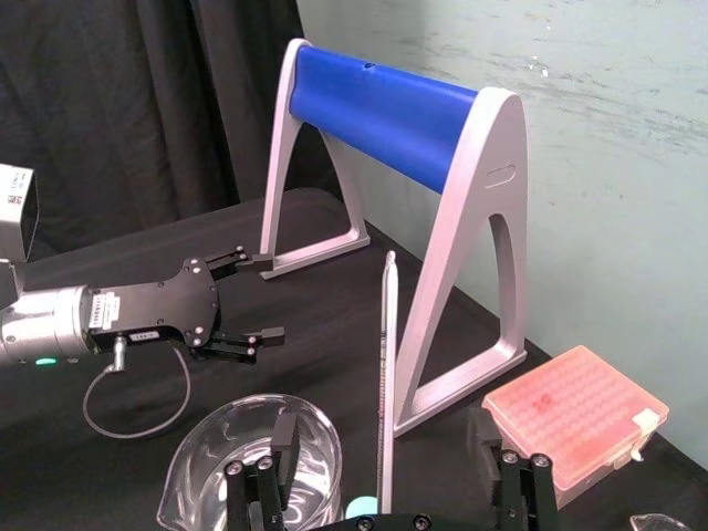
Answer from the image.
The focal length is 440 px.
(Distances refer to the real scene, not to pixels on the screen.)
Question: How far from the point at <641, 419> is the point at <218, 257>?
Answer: About 14.3 inches.

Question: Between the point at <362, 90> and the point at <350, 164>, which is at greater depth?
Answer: The point at <350, 164>.

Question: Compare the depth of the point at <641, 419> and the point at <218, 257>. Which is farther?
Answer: The point at <218, 257>.

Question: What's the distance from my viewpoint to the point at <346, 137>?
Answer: About 15.3 inches.

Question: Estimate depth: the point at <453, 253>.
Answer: About 11.6 inches.

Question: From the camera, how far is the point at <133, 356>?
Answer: About 18.1 inches.

